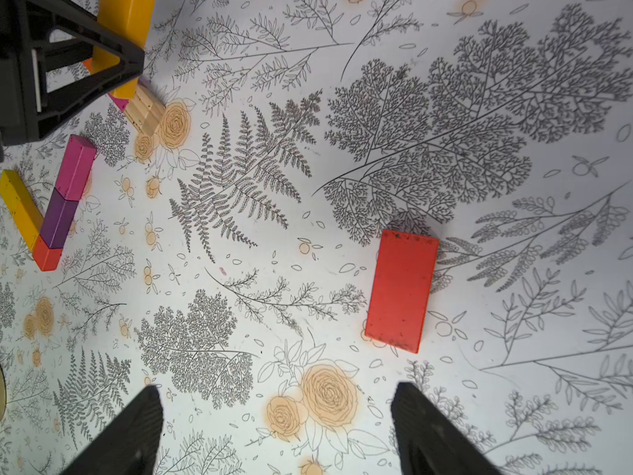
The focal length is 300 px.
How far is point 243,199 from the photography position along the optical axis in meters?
0.230

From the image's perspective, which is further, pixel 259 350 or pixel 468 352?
pixel 259 350

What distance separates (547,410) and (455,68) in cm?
17.3

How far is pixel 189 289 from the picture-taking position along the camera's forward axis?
9.86 inches

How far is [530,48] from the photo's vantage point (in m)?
0.168

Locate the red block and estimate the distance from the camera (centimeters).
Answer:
(403, 290), 17.7 centimeters

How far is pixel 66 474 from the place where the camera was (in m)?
0.058

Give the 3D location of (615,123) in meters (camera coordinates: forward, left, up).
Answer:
(0.159, -0.135, 0.049)

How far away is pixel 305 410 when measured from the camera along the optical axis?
216 mm

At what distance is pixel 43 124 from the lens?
0.136m

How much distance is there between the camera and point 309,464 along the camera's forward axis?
8.49 inches

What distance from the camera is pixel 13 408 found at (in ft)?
1.197

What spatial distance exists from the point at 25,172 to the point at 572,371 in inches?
21.79

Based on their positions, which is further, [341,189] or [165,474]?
[165,474]

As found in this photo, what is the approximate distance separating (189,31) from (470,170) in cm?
24.3

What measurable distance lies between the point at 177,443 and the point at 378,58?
12.81 inches

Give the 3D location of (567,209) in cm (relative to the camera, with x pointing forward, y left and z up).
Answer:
(16.5, -11.9, 1.3)

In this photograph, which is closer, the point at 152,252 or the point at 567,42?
the point at 567,42
